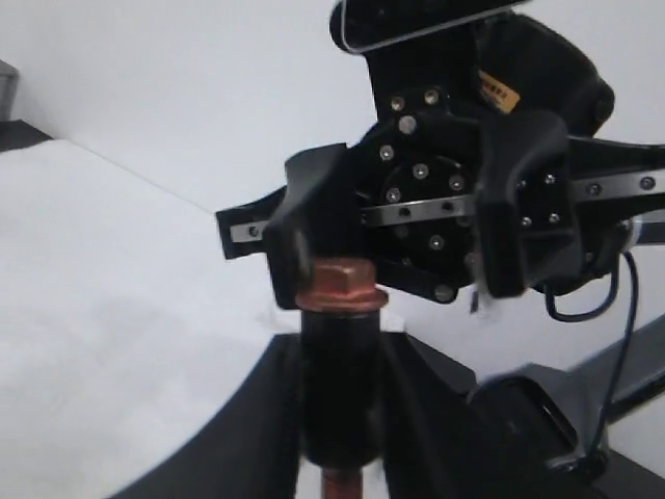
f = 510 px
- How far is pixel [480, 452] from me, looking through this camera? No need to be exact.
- 7cm
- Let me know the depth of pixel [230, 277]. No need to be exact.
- 68cm
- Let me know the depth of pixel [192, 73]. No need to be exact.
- 67cm
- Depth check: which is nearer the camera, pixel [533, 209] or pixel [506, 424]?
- pixel [533, 209]
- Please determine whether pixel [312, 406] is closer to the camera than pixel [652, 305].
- yes
